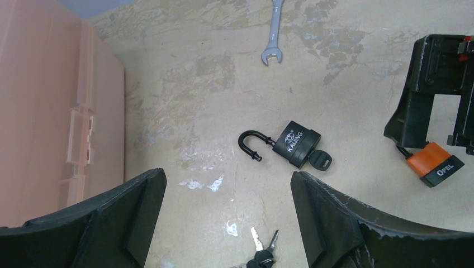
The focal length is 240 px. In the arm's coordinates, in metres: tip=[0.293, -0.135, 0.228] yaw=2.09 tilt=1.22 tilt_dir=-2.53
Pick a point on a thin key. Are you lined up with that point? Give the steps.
Thin key: at (259, 247)
Where the gripper would land, going straight down: (268, 205)
Gap right in the picture ≈ -0.015 m
Gap up in the picture ≈ -0.055 m
Picture right, in the arm's axes = (cos(yaw), sin(yaw)) = (cos(2.09), sin(2.09)) = (-0.496, 0.868)
Picture up, in the arm's axes = (-sin(yaw), cos(yaw)) = (-0.868, -0.496)
Move = gap right × picture right + gap up × picture up = -0.015 × (-0.496, 0.868) + (-0.055) × (-0.868, -0.496) = (0.055, 0.014) m
New position = tip + move = (0.293, -0.135) + (0.055, 0.014) = (0.348, -0.121) m
Distance to move = √(0.055² + 0.014²) = 0.057 m
Lined up (within 0.02 m)? 0.057 ≥ 0.02, so no
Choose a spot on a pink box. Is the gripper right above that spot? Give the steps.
Pink box: at (63, 136)
Where the gripper would land, going straight down: (268, 205)
Gap right in the picture ≈ -0.232 m
Gap up in the picture ≈ 0.072 m
Picture right, in the arm's axes = (cos(yaw), sin(yaw)) = (cos(2.09), sin(2.09)) = (-0.496, 0.868)
Picture up, in the arm's axes = (-sin(yaw), cos(yaw)) = (-0.868, -0.496)
Move = gap right × picture right + gap up × picture up = -0.232 × (-0.496, 0.868) + 0.072 × (-0.868, -0.496) = (0.053, -0.237) m
New position = tip + move = (0.293, -0.135) + (0.053, -0.237) = (0.346, -0.372) m
Distance to move = √(0.053² + (-0.237)²) = 0.243 m
Lined up (within 0.02 m)? 0.243 ≥ 0.02, so no
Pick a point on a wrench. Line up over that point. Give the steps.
Wrench: at (272, 51)
Where the gripper would land, going straight down: (268, 205)
Gap right in the picture ≈ 0.017 m
Gap up in the picture ≈ 0.256 m
Picture right, in the arm's axes = (cos(yaw), sin(yaw)) = (cos(2.09), sin(2.09)) = (-0.496, 0.868)
Picture up, in the arm's axes = (-sin(yaw), cos(yaw)) = (-0.868, -0.496)
Move = gap right × picture right + gap up × picture up = 0.017 × (-0.496, 0.868) + 0.256 × (-0.868, -0.496) = (-0.231, -0.112) m
New position = tip + move = (0.293, -0.135) + (-0.231, -0.112) = (0.062, -0.247) m
Distance to move = √((-0.231)² + (-0.112)²) = 0.257 m
Lined up already (within 0.02 m)? 0.257 ≥ 0.02, so no
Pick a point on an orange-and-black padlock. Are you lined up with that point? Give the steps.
Orange-and-black padlock: at (433, 164)
Where the gripper would land, going straight down: (268, 205)
Gap right in the picture ≈ 0.209 m
Gap up in the picture ≈ 0.044 m
Picture right, in the arm's axes = (cos(yaw), sin(yaw)) = (cos(2.09), sin(2.09)) = (-0.496, 0.868)
Picture up, in the arm's axes = (-sin(yaw), cos(yaw)) = (-0.868, -0.496)
Move = gap right × picture right + gap up × picture up = 0.209 × (-0.496, 0.868) + 0.044 × (-0.868, -0.496) = (-0.142, 0.160) m
New position = tip + move = (0.293, -0.135) + (-0.142, 0.160) = (0.151, 0.025) m
Distance to move = √((-0.142)² + 0.160²) = 0.214 m
Lined up (within 0.02 m)? 0.214 ≥ 0.02, so no
